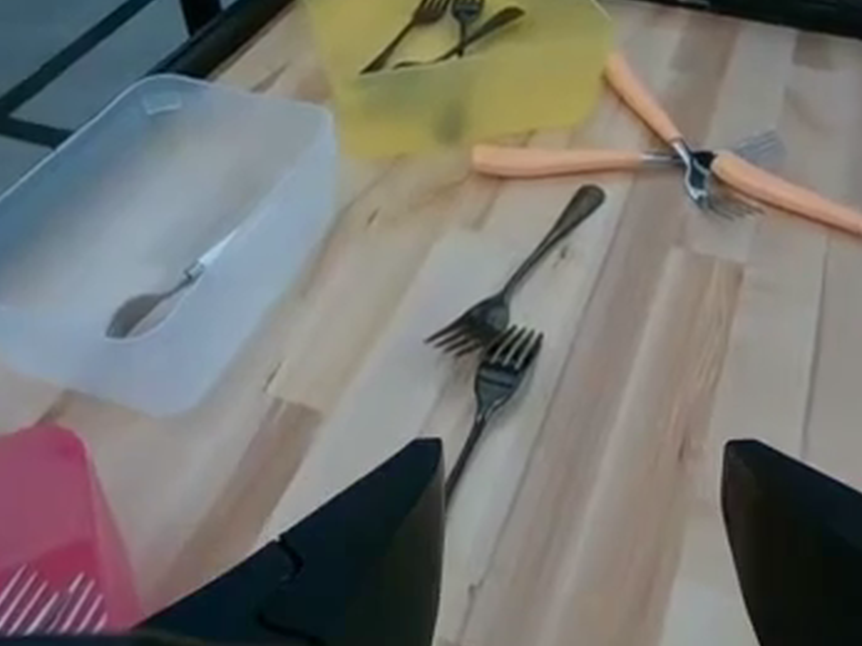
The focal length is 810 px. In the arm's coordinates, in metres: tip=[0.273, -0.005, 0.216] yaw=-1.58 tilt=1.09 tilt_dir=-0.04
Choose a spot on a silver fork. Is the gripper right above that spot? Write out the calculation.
Silver fork: at (33, 609)
Going straight down, the gripper lands: below the image
Error right in the image ≈ -0.194 m
Error up in the image ≈ 0.076 m
Image right, in the arm's axes = (cos(yaw), sin(yaw)) = (cos(-1.58), sin(-1.58)) = (-0.009, -1.000)
Image up, in the arm's axes = (-sin(yaw), cos(yaw)) = (1.000, -0.009)
Move = error right * image right + error up * image up = -0.194 * (-0.009, -1.000) + 0.076 * (1.000, -0.009) = (0.078, 0.193) m
Target = tip + move = (0.273, -0.005) + (0.078, 0.193) = (0.351, 0.188) m
Length of the move = sqrt(0.078^2 + 0.193^2) = 0.208 m
Lined up (within 0.02 m)? 0.208 >= 0.02, so no
